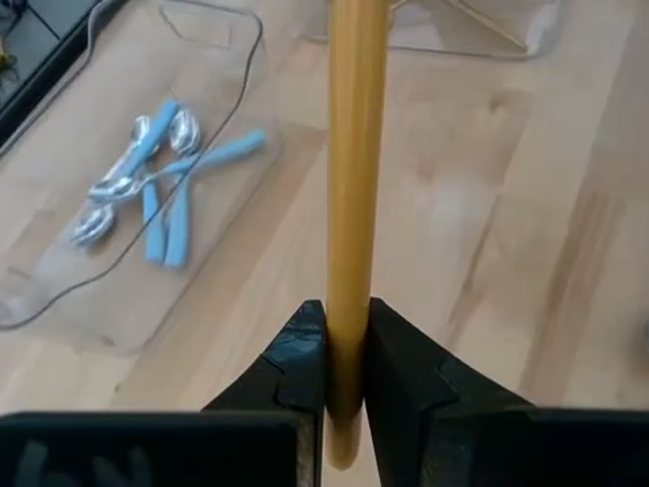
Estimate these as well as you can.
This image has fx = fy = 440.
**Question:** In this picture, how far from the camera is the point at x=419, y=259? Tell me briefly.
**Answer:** Depth: 0.311 metres.

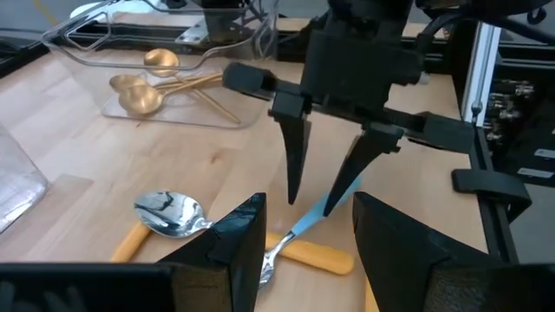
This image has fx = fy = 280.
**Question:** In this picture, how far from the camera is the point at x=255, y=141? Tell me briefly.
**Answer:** Depth: 0.326 metres.

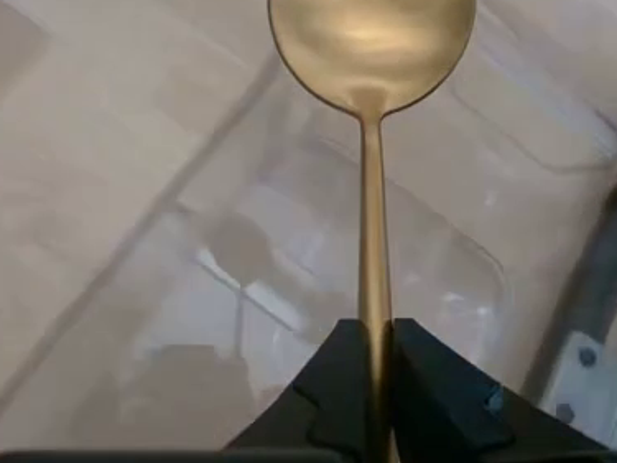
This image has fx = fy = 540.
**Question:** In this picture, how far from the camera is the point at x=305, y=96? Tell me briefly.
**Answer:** Depth: 0.278 metres.

